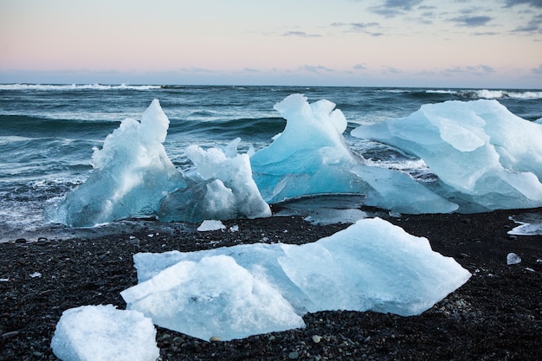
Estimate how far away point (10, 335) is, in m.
2.33
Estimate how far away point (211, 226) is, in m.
4.46
